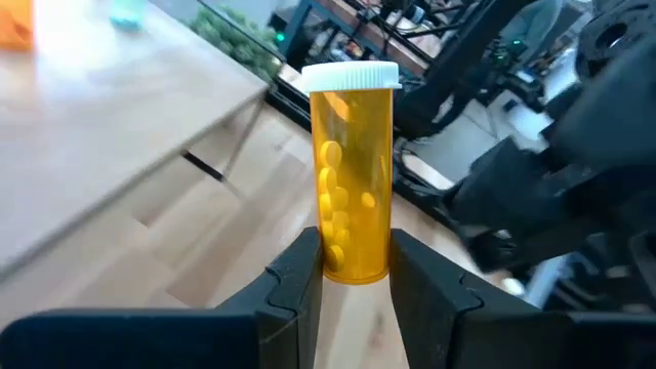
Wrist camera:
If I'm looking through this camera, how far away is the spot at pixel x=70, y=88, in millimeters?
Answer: About 207 millimeters.
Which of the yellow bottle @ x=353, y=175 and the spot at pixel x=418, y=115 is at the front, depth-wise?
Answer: The closer one is the yellow bottle @ x=353, y=175.
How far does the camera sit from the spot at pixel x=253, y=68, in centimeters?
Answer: Approximately 42 centimeters.
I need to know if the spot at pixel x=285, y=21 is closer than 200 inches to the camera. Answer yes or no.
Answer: yes
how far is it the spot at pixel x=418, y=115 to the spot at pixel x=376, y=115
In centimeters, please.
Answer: About 48 centimeters, straight-line.
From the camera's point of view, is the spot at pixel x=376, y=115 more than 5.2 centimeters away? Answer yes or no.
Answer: yes
